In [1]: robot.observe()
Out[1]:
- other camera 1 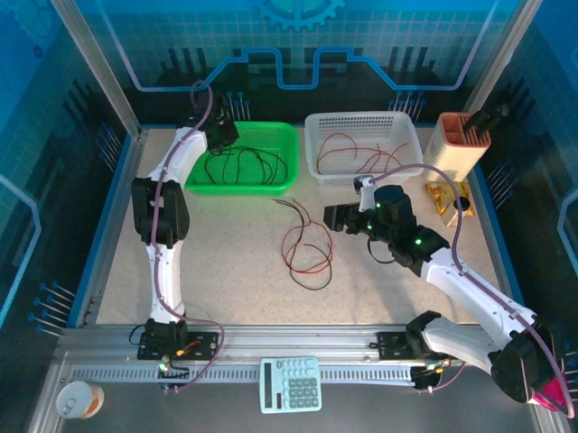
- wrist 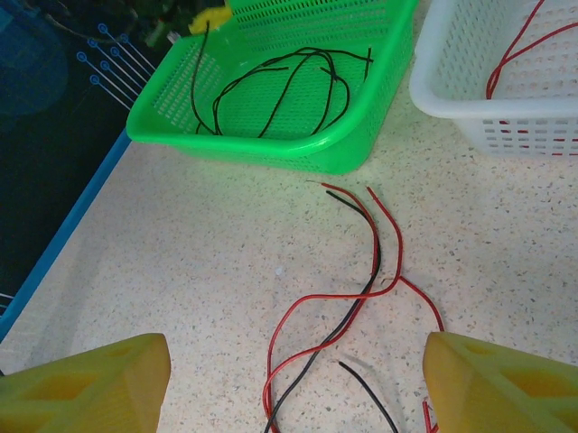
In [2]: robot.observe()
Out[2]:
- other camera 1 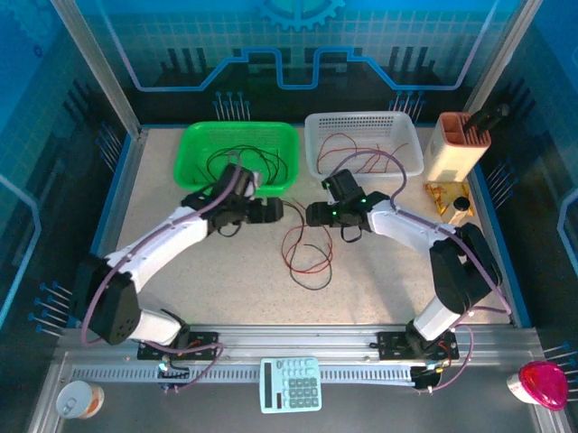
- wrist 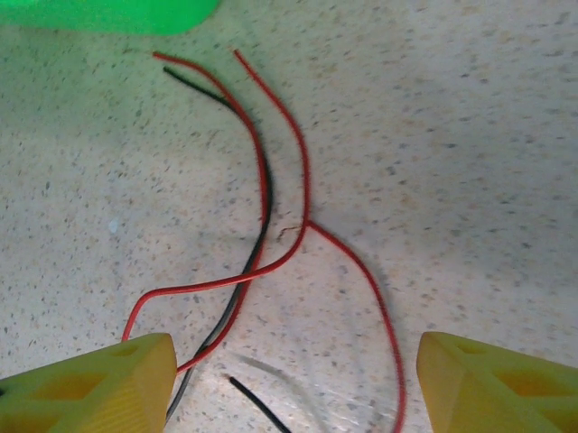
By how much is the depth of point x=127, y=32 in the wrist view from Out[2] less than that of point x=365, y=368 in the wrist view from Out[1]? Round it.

6 cm.

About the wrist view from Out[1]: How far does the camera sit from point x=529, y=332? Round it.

About 24 cm.

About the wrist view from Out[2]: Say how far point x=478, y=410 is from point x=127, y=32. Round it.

About 26 cm.

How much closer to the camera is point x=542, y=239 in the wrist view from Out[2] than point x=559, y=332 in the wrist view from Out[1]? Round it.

9 cm.

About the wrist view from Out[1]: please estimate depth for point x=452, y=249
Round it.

About 29 cm.

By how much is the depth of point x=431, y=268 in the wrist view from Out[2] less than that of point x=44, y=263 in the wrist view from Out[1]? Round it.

48 cm.

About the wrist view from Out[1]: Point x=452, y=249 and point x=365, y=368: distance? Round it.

About 12 cm.

